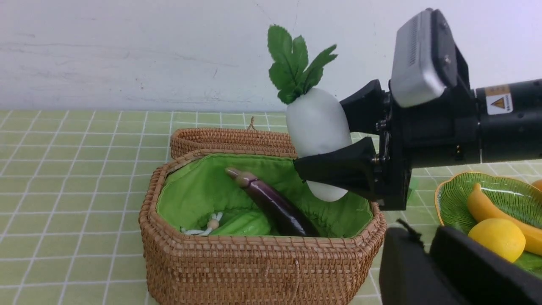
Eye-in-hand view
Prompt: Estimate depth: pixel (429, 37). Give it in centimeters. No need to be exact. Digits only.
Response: 24

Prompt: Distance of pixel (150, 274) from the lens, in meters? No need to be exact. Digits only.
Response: 0.41

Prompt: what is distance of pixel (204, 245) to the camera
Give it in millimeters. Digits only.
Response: 368

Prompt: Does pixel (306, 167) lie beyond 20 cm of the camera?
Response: yes

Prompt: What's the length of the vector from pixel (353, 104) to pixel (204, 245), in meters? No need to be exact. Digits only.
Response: 0.19

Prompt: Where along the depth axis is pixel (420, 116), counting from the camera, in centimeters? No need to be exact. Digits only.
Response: 28

